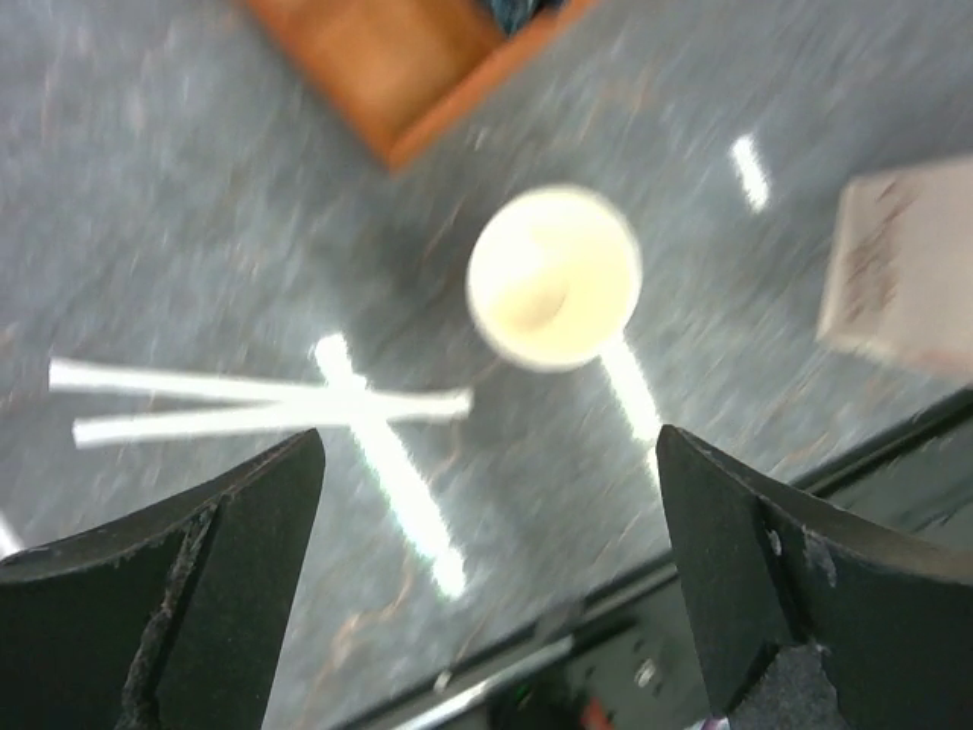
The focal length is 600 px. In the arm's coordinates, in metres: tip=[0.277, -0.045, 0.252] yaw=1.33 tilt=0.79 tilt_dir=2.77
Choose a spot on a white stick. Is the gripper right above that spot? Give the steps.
White stick: pixel (342, 411)
Where the gripper would land: (445, 360)
Offset right in the image ≈ -0.067 m
Offset up in the image ≈ -0.031 m
Image right, in the arm's axes = (cos(yaw), sin(yaw)) = (cos(1.33), sin(1.33)) = (0.238, 0.971)
Image up, in the arm's axes = (-sin(yaw), cos(yaw)) = (-0.971, 0.238)
Move = offset right × image right + offset up × image up = -0.067 × (0.238, 0.971) + (-0.031) × (-0.971, 0.238) = (0.014, -0.072) m
New position = tip + move = (0.277, -0.045) + (0.014, -0.072) = (0.291, -0.117) m
Length of the move = √(0.014² + (-0.072)²) = 0.073 m
Lined up (within 0.02 m)? 0.073 ≥ 0.02, so no
